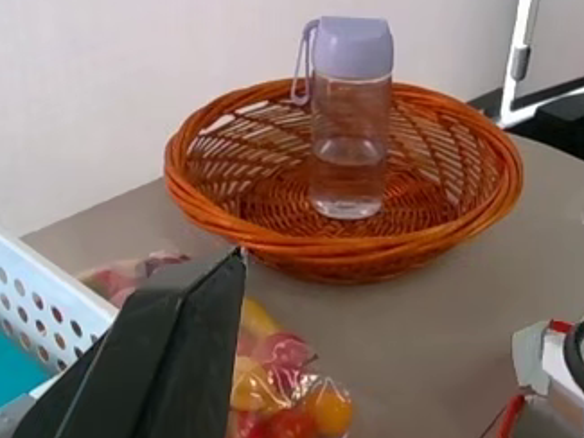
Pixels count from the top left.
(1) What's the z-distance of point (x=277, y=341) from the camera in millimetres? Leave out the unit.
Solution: 381
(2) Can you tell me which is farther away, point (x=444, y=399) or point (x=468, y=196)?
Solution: point (x=468, y=196)
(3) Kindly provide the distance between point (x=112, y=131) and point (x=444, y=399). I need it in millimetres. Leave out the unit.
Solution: 384
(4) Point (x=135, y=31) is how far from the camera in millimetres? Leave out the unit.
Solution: 622
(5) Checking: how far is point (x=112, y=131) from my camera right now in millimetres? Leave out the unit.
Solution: 631
